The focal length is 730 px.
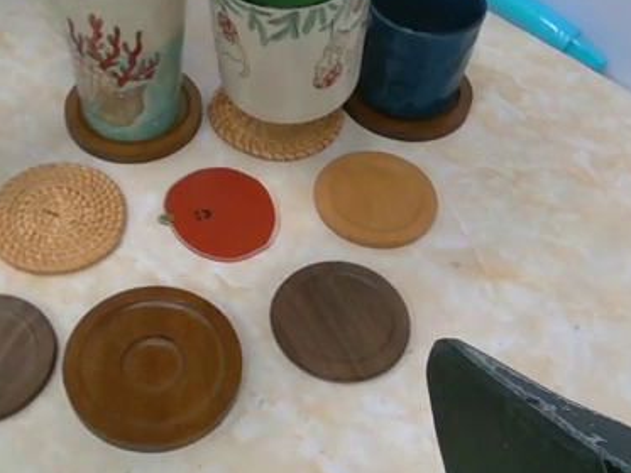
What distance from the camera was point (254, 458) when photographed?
1.372ft

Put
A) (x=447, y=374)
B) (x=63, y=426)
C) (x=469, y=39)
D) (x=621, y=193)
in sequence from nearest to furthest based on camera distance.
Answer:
(x=447, y=374), (x=63, y=426), (x=469, y=39), (x=621, y=193)

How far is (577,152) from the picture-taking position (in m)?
0.61

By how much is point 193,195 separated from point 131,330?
0.408 feet

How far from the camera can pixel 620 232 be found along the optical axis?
561mm

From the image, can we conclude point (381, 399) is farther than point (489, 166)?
No

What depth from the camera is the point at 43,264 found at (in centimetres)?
47.6

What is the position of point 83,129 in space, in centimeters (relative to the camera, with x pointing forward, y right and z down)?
(55.3, -18.0, -8.3)

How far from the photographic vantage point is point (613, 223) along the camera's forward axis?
566mm

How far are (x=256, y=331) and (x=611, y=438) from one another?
1.250 ft

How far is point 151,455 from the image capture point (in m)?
0.41

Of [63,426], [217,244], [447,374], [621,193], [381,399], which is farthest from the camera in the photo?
[621,193]

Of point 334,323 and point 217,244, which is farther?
point 217,244

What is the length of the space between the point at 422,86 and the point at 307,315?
20.8 cm

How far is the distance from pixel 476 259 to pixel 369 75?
0.17 metres

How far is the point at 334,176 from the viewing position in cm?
55.6

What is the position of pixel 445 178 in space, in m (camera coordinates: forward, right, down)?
(0.576, 0.098, -0.044)

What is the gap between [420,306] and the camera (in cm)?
49.8

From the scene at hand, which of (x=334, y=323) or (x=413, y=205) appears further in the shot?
(x=413, y=205)

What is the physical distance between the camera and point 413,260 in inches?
20.56

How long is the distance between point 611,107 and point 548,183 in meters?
0.12

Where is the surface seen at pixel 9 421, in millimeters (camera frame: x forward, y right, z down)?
(411, -180, 109)

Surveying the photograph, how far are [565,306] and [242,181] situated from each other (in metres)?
0.24
